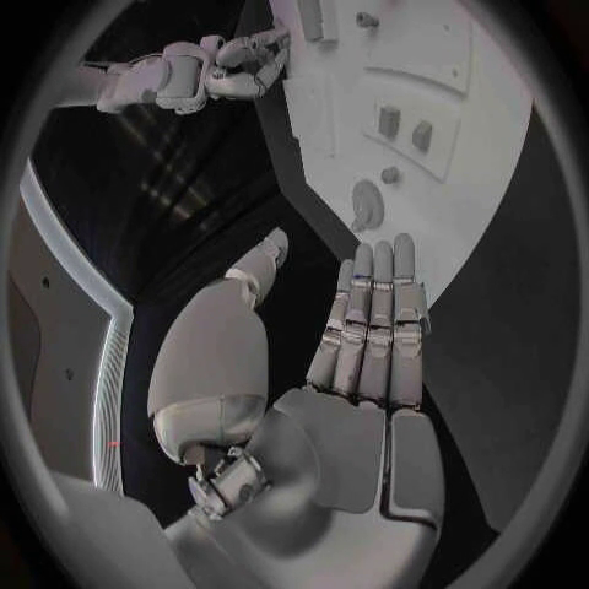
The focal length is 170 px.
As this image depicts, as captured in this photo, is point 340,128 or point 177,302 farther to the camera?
point 177,302

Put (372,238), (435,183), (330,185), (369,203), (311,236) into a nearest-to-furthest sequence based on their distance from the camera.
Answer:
(435,183)
(369,203)
(372,238)
(330,185)
(311,236)

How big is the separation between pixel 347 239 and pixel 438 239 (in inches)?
8.67

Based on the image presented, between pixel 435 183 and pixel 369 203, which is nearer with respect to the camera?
pixel 435 183

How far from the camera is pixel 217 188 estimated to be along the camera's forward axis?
1.003 meters

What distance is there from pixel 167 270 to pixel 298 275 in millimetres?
1224

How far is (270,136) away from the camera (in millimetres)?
466

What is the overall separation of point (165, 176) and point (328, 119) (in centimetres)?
116.2

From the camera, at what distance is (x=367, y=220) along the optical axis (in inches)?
8.12

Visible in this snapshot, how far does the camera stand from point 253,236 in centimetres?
110.3

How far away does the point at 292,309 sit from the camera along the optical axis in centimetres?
73.9

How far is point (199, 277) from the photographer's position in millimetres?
1116

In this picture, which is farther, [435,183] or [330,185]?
[330,185]

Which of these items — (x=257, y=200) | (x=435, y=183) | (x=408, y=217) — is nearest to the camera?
(x=435, y=183)

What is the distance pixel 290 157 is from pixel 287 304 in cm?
48.8

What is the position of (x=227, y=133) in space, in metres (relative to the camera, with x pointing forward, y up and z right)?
(0.783, 0.787, -0.411)

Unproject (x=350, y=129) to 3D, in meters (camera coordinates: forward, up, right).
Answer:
(0.166, 0.168, 0.069)

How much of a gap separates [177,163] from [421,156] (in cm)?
123.1

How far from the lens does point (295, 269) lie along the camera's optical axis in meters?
0.939

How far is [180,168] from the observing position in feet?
2.654

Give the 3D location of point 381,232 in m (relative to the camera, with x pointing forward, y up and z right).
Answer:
(0.216, 0.072, 0.121)

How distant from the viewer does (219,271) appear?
1064mm

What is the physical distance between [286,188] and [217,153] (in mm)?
636
